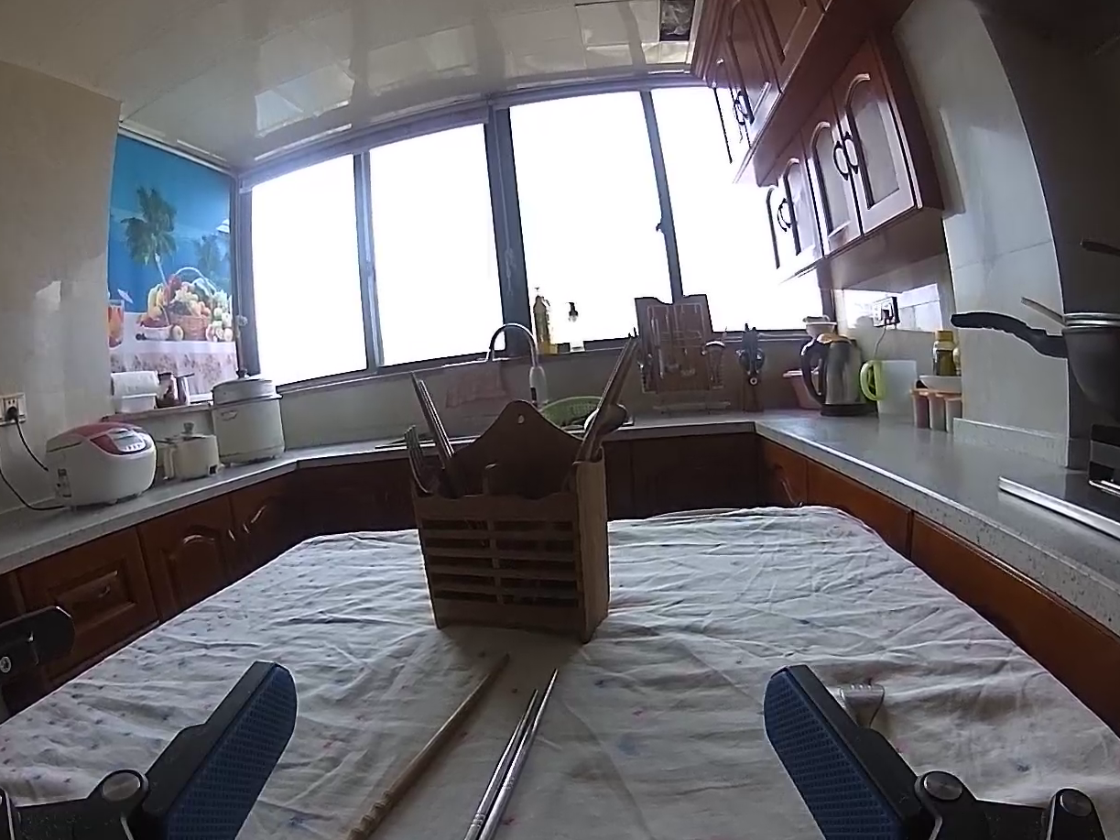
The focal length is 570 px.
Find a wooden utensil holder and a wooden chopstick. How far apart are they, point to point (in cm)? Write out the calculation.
Wooden utensil holder: pixel (502, 558), depth ≈ 44.9 cm
Wooden chopstick: pixel (354, 838), depth ≈ 22.4 cm
Gap in the image plane ≈ 13.0 cm
Depth gap = 44.9 − 22.4 = 22.5 cm
Total distance = √(gap in the image plane² + depth gap²) = √(13.0² + 22.5²) = 26.0 cm
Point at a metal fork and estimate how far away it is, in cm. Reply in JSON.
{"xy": [863, 698], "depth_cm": 27.2}
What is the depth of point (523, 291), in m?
2.252
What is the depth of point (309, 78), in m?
1.640
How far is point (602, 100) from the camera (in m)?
2.018
